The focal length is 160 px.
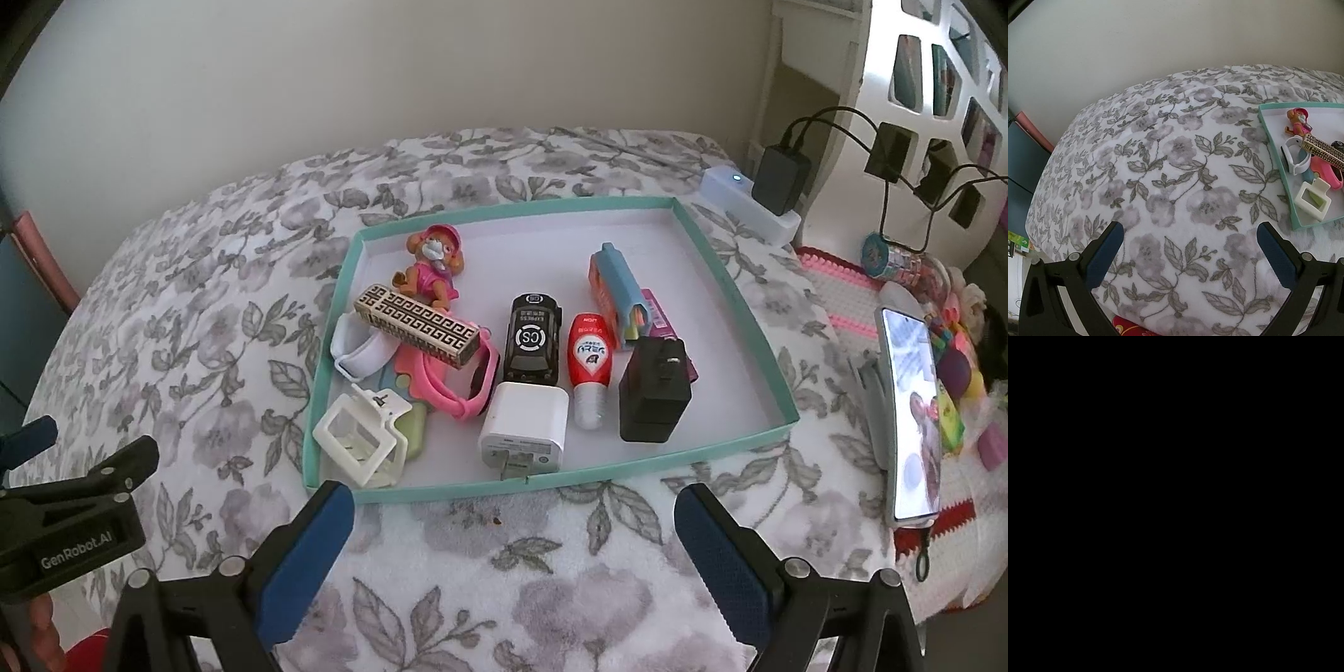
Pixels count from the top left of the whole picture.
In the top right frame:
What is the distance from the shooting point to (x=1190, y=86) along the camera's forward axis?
42.7cm

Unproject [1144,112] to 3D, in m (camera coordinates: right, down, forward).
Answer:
(-0.093, -0.159, 0.431)

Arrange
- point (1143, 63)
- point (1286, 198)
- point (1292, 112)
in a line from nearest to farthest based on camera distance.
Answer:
1. point (1286, 198)
2. point (1292, 112)
3. point (1143, 63)

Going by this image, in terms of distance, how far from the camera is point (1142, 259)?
0.696 ft

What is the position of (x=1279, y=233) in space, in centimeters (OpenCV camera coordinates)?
(13.7, 8.6, 16.4)

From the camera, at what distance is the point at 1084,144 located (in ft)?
1.58

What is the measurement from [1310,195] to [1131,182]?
0.31m

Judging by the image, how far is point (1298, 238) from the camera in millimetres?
149

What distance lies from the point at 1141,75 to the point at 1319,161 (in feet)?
2.19

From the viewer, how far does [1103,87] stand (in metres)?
0.65

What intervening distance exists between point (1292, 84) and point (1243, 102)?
0.600ft

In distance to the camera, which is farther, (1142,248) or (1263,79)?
(1263,79)

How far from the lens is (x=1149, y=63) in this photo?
0.53m

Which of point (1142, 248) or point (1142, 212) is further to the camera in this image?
point (1142, 212)

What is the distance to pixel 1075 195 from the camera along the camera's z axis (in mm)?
357

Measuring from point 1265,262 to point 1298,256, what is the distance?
132mm

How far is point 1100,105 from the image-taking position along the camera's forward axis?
63.1 centimetres

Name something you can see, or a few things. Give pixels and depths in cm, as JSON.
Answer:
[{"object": "floral blanket", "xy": [1150, 160], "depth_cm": 31.5}, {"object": "teal-rimmed shallow tray", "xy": [1278, 125], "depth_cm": 24.9}]
